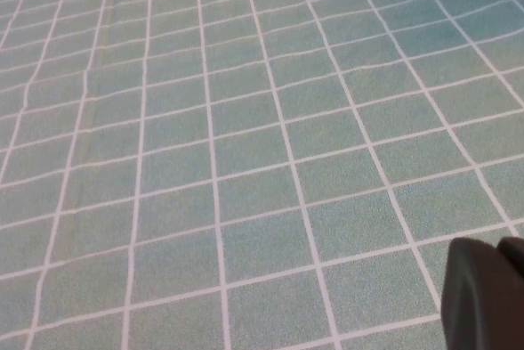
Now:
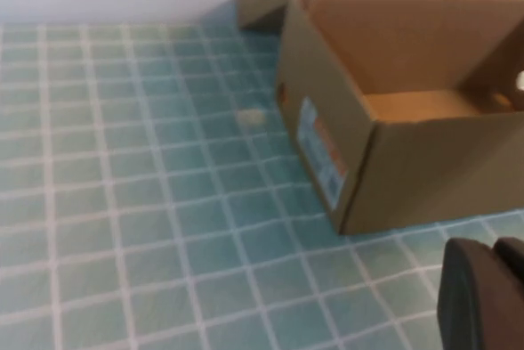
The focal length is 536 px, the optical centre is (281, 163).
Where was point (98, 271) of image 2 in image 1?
[305, 64]
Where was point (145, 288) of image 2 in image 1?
[354, 72]
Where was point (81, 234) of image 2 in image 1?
[286, 41]
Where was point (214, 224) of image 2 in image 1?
[423, 18]
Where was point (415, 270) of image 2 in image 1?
out of view
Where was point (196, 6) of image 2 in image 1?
out of view
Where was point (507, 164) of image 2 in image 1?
out of view
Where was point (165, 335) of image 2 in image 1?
[379, 104]
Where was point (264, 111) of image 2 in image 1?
out of view
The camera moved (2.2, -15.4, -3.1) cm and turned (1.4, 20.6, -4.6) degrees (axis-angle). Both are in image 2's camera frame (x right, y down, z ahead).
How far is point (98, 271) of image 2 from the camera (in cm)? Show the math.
In image 1: (305, 64)
Lens distortion: small
Corrected for the turn = (305, 64) rotated by (-1.4, -20.6, 4.6) degrees = (115, 68)
Parallax in y = 68 - 271 = -203 px
Pixels from centre = 68 - 163 = -95 px
Depth = (focal length * move down - pixels from centre * move ahead) / parallax = (536 * (-15.4) - (-95) * (-3.1)) / (-203) = (-8254.4 - 294.5) / (-203) = -8548.9 / (-203) = 42.1 cm
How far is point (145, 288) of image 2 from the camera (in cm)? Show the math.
In image 1: (354, 72)
Lens distortion: small
Corrected for the turn = (354, 72) rotated by (-1.4, -20.6, 4.6) degrees = (166, 83)
Parallax in y = 83 - 288 = -205 px
Pixels from centre = 83 - 163 = -80 px
Depth = (focal length * move down - pixels from centre * move ahead) / parallax = (536 * (-15.4) - (-80) * (-3.1)) / (-205) = (-8254.4 - 248) / (-205) = -8502.4 / (-205) = 41.5 cm
